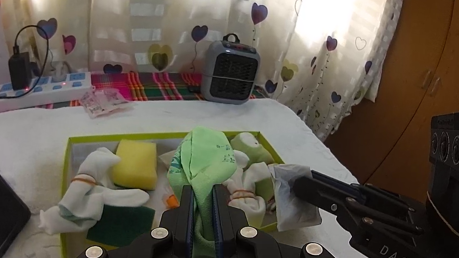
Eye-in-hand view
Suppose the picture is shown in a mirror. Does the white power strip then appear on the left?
no

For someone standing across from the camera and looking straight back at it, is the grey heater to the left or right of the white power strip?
left

